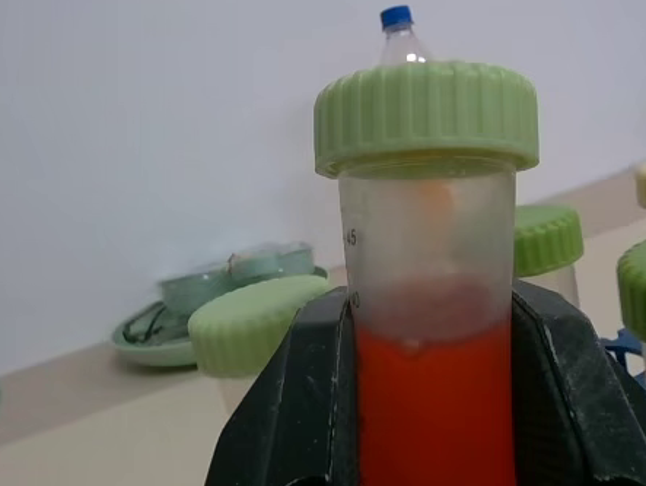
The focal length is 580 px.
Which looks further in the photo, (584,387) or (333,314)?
(333,314)

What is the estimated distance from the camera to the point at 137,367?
1.640ft

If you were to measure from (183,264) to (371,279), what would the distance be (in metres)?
0.546

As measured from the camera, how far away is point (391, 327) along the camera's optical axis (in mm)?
79

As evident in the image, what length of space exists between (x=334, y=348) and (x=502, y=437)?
0.092ft

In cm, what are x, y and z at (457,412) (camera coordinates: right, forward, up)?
(1.8, 7.6, -2.3)

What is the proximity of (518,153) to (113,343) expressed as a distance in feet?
1.660

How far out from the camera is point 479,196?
0.252 ft

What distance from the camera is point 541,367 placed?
68 mm

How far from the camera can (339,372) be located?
0.229 feet

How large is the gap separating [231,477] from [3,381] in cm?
56.9

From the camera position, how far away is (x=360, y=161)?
0.248ft

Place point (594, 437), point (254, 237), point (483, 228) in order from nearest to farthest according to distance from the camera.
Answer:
point (594, 437), point (483, 228), point (254, 237)

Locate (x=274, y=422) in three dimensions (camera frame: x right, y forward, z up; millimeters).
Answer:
(-5, 64, -20)

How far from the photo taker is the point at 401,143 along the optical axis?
7.1cm

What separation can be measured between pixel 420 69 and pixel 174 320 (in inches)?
18.47

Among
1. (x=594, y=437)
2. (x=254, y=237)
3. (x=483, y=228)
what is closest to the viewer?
(x=594, y=437)

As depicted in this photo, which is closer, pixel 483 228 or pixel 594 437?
pixel 594 437

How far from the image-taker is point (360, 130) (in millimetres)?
73

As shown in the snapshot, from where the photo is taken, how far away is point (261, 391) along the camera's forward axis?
0.069 metres

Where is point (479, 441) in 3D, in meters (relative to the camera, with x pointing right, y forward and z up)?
(0.022, 0.077, -0.027)

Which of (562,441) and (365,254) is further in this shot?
(365,254)
